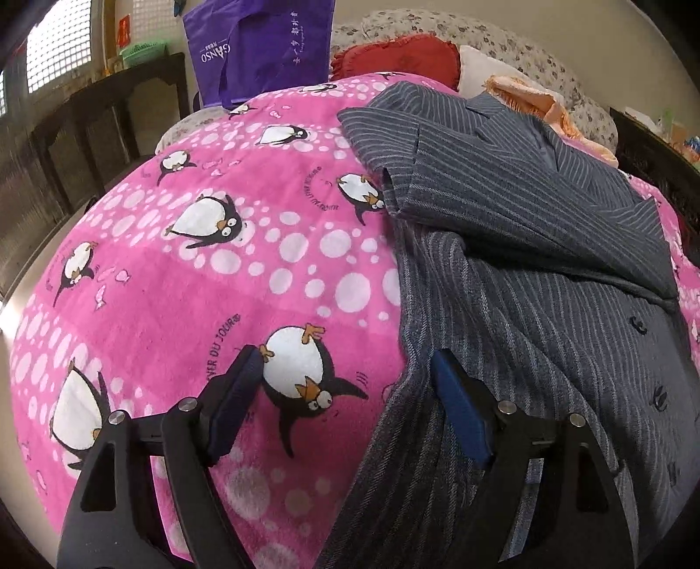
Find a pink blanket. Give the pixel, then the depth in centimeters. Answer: (210, 272), 12.9 cm
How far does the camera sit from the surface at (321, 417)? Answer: 9.4 cm.
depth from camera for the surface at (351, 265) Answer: 14.4 cm.
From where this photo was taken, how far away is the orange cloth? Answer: 43.9 cm.
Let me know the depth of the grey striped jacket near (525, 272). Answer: 14.6 cm.
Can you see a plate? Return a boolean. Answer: False
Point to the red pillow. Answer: (403, 57)
